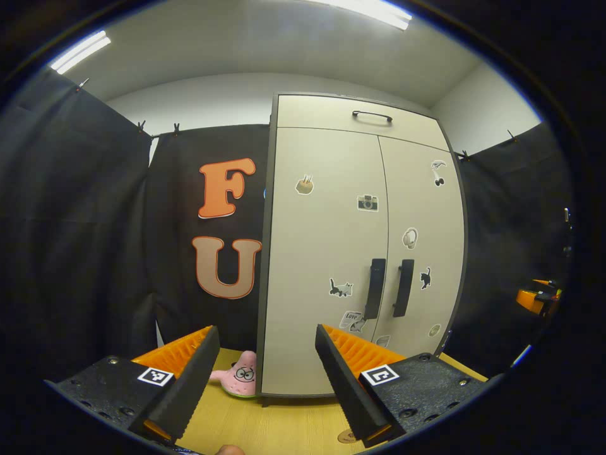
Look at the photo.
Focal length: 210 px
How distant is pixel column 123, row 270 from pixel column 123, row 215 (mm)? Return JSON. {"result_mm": 267}
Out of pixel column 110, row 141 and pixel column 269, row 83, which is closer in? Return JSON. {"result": "pixel column 110, row 141"}
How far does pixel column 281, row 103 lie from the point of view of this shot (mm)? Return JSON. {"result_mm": 487}
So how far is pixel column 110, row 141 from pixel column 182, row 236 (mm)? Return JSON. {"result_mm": 647}
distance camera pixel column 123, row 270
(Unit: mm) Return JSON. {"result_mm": 553}
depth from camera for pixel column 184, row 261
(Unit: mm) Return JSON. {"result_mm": 818}
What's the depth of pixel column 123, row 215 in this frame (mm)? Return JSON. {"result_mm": 593}
